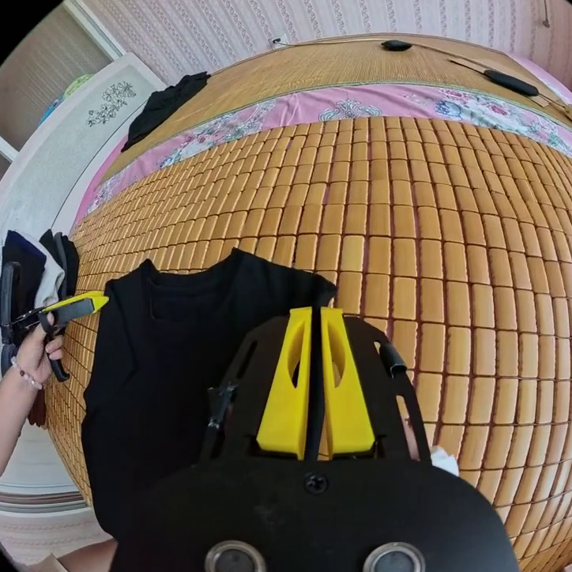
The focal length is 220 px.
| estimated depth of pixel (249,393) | 69 millimetres |
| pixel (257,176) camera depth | 288 millimetres |
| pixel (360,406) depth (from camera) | 61 millimetres |
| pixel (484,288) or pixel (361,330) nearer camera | pixel (361,330) |
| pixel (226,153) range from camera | 355 millimetres |
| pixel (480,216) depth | 159 millimetres |
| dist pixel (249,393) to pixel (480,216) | 247 millimetres |
